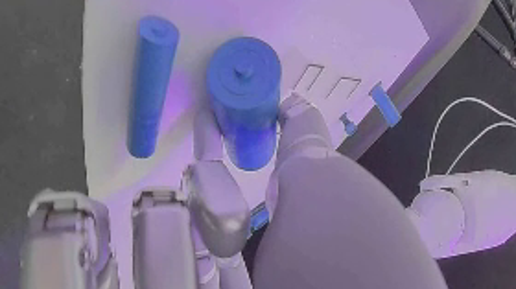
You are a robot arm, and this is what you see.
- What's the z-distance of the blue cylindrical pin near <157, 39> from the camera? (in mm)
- The blue cylindrical pin near <157, 39> lies at roughly 69mm from the camera.
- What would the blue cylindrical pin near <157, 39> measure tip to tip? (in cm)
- The longest side of the blue cylindrical pin near <157, 39> is approximately 4.8cm.
